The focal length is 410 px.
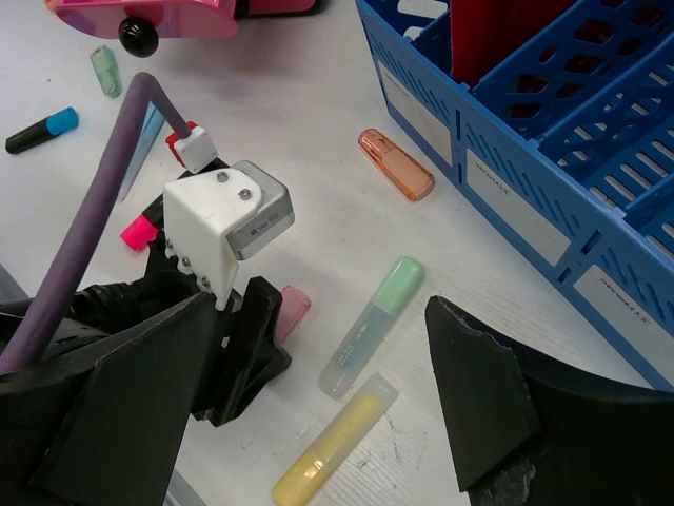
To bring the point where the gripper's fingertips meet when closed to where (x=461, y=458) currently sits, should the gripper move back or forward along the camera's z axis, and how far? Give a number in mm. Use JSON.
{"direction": "back", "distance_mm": 39}

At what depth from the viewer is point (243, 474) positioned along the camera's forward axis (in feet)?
1.058

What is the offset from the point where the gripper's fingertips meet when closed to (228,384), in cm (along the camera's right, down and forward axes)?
(-6.0, 5.9, 9.8)

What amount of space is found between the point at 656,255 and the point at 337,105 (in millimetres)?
306

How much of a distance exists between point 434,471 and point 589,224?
7.65 inches

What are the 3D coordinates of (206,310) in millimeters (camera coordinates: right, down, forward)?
(-45, 18, 143)

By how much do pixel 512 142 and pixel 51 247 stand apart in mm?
483

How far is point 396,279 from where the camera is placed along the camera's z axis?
319 mm

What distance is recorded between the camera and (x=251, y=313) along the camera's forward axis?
0.778ft

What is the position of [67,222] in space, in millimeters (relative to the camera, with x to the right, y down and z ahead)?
(-306, -41, 464)

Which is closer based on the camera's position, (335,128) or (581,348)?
(581,348)

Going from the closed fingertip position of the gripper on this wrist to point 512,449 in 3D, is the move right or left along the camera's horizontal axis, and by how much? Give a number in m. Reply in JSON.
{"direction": "right", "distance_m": 0.040}

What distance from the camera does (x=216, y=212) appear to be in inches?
7.88

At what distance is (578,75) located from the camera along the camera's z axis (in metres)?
0.286

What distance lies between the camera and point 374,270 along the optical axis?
343 mm

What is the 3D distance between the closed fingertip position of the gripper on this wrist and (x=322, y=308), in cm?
19.8

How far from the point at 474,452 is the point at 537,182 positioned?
0.535ft

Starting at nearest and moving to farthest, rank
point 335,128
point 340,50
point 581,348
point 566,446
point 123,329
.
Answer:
1. point 566,446
2. point 123,329
3. point 581,348
4. point 335,128
5. point 340,50

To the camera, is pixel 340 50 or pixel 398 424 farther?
pixel 340 50

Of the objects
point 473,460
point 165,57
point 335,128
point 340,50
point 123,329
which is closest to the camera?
point 473,460

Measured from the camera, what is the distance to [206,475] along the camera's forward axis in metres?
0.331

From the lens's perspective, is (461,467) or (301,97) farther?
(301,97)

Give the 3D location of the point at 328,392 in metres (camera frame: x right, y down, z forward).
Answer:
(-0.007, 0.104, 0.323)

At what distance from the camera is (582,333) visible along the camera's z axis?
285 millimetres

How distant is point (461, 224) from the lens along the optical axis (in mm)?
333

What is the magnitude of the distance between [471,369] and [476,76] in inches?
7.76

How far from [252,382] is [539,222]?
21.1 cm
